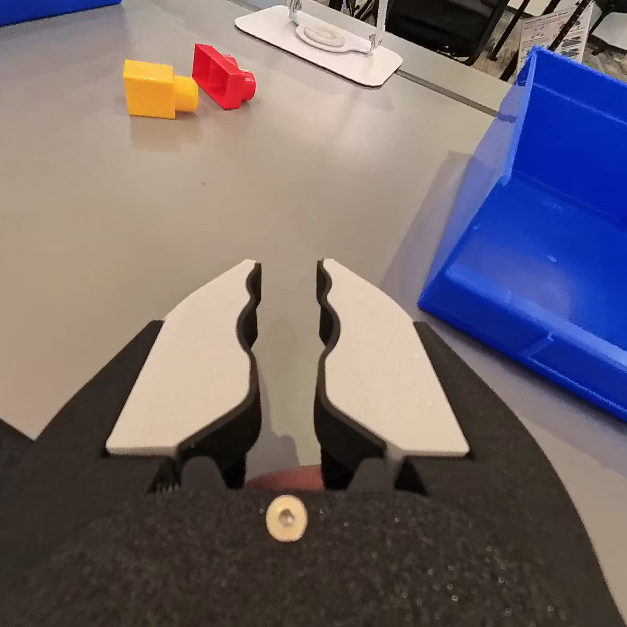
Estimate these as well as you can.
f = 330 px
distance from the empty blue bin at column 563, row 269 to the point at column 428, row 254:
129 mm
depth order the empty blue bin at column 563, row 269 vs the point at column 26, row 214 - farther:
the empty blue bin at column 563, row 269
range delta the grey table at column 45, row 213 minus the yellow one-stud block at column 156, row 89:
-60 mm
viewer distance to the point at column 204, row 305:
97 mm
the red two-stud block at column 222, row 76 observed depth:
288 mm
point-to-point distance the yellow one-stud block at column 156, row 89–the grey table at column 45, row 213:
142 mm
